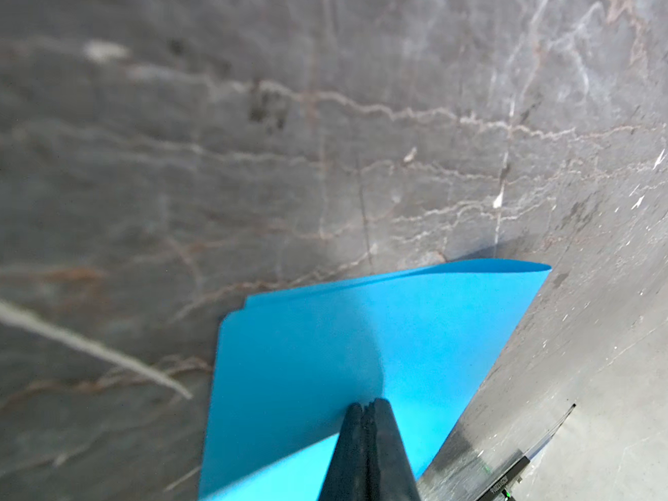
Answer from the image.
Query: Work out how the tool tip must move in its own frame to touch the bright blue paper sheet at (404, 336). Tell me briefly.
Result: You'd move 10 mm to the right, 26 mm up and 5 mm forward.
